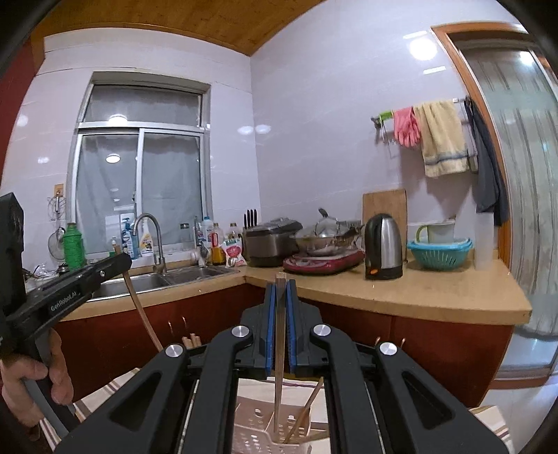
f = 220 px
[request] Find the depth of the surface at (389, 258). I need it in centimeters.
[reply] 67.3 centimeters from the camera.
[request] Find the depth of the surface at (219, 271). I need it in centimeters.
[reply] Looks like 115.6 centimeters.
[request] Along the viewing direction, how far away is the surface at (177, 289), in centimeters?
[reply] Roughly 82.7 centimeters from the viewpoint.
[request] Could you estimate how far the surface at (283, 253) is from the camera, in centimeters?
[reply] Looks like 113.0 centimeters.
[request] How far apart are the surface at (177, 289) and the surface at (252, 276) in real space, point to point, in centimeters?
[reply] Roughly 36.0 centimeters.
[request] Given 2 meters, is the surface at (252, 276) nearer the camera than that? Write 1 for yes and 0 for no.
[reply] 1
